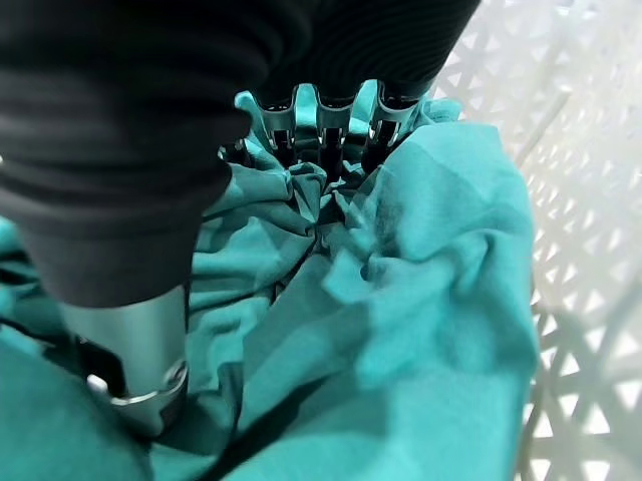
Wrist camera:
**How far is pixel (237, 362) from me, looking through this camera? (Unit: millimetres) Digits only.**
91

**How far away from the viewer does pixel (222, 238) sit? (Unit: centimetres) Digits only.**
12

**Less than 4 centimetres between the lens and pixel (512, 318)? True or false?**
false

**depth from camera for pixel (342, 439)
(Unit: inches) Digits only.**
3

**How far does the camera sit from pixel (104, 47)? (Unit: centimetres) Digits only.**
4

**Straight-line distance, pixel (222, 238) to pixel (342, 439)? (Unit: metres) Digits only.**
0.08

